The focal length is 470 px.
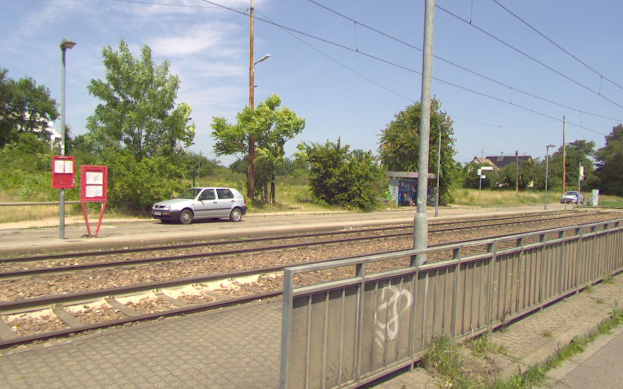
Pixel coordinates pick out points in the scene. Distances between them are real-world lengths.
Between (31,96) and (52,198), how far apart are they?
44.6 m

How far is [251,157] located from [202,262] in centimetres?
1654

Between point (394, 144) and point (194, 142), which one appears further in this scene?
point (394, 144)

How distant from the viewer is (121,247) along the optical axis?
409 inches

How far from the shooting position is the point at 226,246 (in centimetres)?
1181

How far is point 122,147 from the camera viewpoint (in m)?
19.1

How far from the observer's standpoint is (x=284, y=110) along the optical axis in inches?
1057

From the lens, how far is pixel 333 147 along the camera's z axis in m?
31.7

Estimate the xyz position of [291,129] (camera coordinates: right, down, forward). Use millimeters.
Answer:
(-1093, -3265, 24809)

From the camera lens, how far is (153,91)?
1928 cm

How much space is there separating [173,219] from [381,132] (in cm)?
2430

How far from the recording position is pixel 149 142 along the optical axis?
2218 cm

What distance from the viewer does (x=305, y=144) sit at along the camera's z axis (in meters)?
30.2

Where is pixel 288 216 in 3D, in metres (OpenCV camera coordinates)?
(-1.16, 1.02, 23.30)

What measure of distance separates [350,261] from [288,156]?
1531 cm

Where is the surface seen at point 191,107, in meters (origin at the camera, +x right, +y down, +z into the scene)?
(-5.77, -4.05, 22.20)

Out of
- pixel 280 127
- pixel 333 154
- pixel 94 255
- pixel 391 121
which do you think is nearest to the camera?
pixel 94 255

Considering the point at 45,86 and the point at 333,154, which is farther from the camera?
the point at 45,86

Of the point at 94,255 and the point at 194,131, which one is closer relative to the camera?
the point at 94,255

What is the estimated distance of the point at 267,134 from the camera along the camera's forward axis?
85.3 feet

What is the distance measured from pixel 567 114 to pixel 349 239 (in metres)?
67.5

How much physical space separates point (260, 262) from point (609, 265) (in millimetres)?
5838

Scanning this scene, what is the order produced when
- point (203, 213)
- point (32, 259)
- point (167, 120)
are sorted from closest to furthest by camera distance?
point (32, 259) < point (203, 213) < point (167, 120)
